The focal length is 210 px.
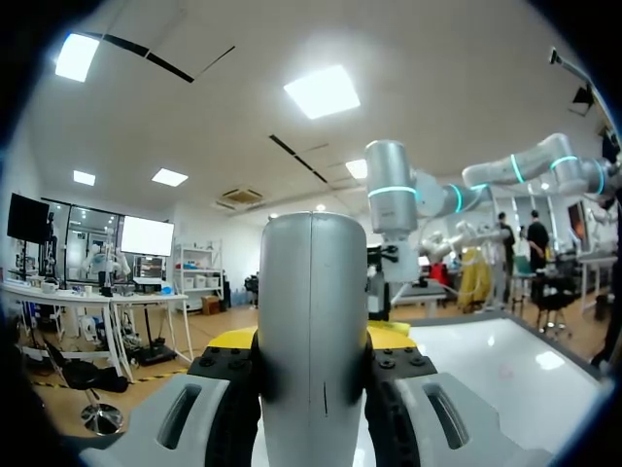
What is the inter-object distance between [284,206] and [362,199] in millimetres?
1905

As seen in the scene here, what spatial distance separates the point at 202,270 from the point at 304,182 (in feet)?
9.685

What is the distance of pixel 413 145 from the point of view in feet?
8.367

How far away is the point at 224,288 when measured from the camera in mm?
4660

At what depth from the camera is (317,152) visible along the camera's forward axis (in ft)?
9.304

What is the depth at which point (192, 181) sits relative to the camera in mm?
3246

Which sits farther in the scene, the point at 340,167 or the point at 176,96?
the point at 340,167

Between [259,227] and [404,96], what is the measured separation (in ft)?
17.084

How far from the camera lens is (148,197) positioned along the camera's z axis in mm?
3453

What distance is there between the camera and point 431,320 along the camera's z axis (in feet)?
2.142

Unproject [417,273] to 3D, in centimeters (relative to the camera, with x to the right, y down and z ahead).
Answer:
(19.0, 6.2, 35.0)

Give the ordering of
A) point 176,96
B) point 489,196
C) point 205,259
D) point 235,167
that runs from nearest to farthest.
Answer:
1. point 489,196
2. point 176,96
3. point 235,167
4. point 205,259

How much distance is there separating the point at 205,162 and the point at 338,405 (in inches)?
136.03

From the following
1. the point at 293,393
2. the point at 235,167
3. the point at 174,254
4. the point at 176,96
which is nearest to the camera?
the point at 293,393

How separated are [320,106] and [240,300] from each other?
16.001 feet

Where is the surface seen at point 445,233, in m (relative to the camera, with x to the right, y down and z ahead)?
(3.069, -0.163, 4.190)

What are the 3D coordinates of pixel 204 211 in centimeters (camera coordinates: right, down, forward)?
(-281.4, -74.1, 464.1)

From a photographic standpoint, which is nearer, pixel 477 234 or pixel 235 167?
pixel 477 234

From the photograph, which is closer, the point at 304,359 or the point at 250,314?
the point at 304,359

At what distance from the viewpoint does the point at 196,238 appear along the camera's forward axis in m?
4.402

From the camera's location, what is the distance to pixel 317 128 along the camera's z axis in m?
2.288

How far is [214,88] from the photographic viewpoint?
141.6cm

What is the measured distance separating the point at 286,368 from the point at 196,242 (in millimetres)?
5178
